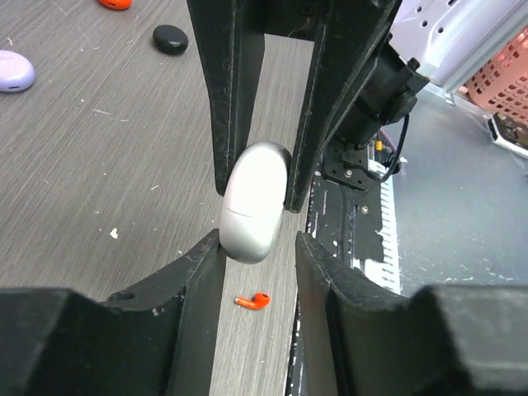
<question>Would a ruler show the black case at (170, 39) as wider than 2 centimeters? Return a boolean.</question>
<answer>true</answer>
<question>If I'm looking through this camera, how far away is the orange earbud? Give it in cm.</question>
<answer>It's about 31.5 centimeters away.</answer>
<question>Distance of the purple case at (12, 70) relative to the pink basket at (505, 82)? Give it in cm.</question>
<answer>It's about 84.9 centimeters.</answer>
